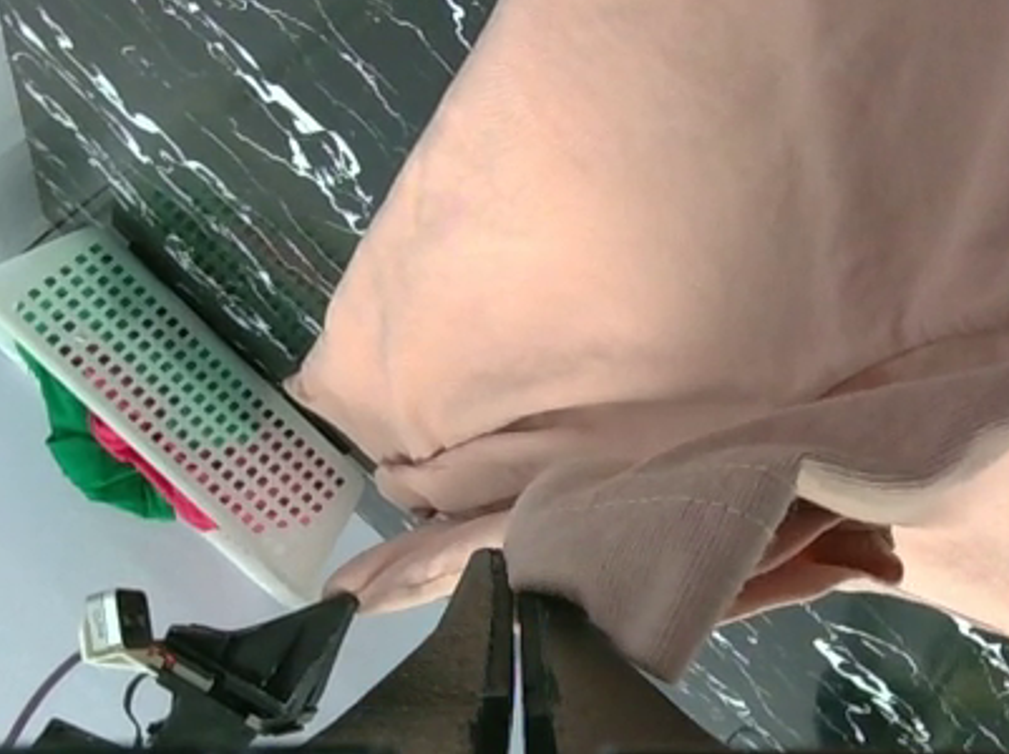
Prompt: Guess the length of the white perforated plastic basket.
A) 28.2 inches
B) 18.1 inches
C) 43.9 inches
D) 11.6 inches
Response: D

Prompt: Does the white perforated plastic basket stretch wider than 7.7 inches?
A) Yes
B) No
Response: B

Prompt: When you look at this photo, can you tell me which of the two, the cloth at 851,222 or the white perforated plastic basket, is positioned farther away from the camera that took it?
A) the cloth
B) the white perforated plastic basket
Response: B

